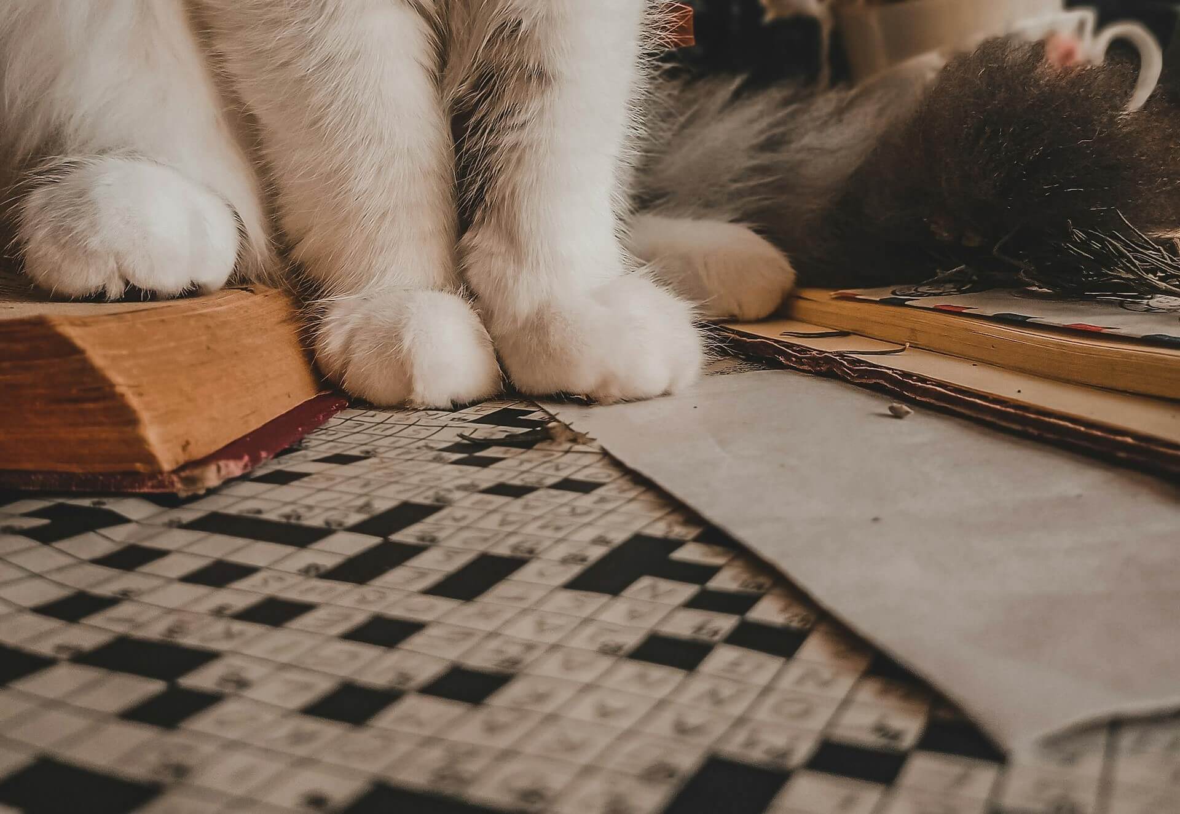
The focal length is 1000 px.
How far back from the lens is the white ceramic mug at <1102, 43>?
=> ~14.8 inches
